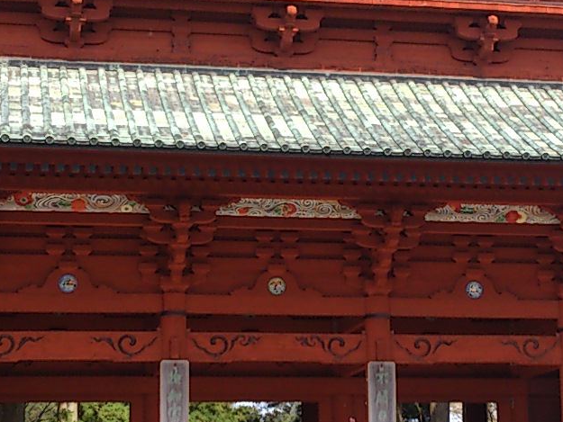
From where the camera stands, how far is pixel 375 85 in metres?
17.2

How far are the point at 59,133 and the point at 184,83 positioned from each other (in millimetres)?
2675

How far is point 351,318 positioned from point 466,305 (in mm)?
1452

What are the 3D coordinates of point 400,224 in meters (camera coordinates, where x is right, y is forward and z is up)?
(1.38, 16.01, -0.16)

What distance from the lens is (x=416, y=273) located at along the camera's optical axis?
55.8ft

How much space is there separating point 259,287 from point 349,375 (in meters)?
3.15

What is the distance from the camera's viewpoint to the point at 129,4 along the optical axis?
1707 cm

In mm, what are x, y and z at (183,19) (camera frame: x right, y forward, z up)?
(-1210, 17339, 2381)

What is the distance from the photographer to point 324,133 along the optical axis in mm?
15226

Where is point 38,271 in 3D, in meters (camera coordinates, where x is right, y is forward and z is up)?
(-2.82, 16.32, -0.70)

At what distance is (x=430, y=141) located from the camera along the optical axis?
15234 millimetres

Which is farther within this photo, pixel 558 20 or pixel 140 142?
pixel 558 20

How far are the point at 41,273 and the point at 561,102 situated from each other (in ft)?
21.9

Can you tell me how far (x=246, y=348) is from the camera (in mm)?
16322

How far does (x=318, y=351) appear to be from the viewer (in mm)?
16422

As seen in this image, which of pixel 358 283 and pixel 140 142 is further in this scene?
pixel 358 283

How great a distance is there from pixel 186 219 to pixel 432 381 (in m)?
5.28

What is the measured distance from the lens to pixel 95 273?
16.4 m

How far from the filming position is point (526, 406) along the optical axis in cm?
1898

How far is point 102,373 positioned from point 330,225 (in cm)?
450
